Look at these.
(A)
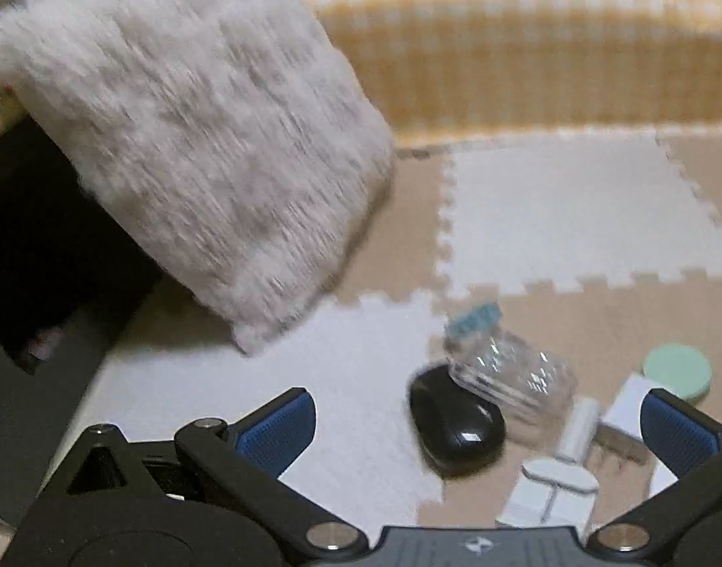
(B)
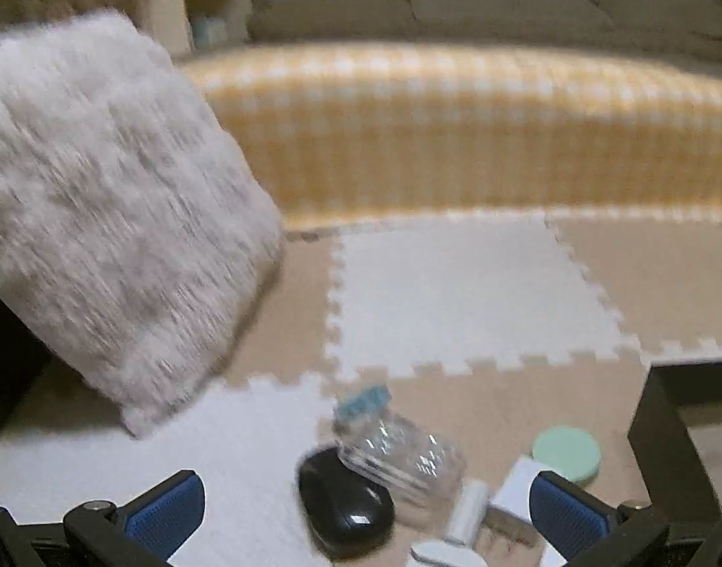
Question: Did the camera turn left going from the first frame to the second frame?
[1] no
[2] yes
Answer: 1

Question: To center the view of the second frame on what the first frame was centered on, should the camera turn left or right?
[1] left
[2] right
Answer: 1

